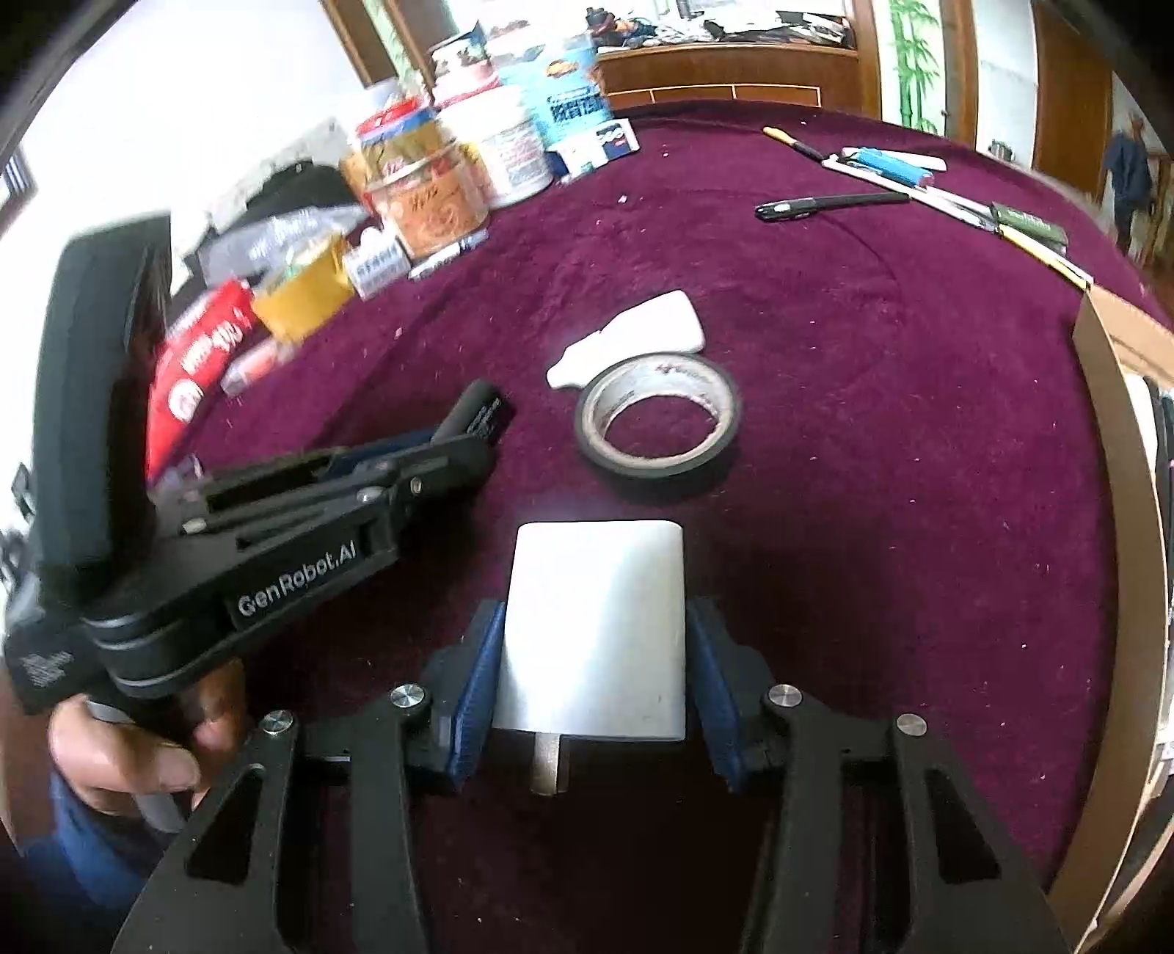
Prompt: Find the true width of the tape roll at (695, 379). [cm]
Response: I'd say 5.5 centimetres.

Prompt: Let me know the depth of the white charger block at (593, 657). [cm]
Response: That's 10.1 centimetres.

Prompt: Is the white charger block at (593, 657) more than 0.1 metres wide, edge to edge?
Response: no

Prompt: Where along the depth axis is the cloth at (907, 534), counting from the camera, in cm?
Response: About 12.0 centimetres.

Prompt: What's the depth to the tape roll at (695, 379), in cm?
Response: That's 15.9 centimetres.

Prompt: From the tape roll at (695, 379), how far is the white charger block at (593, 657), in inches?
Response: 4.2 inches

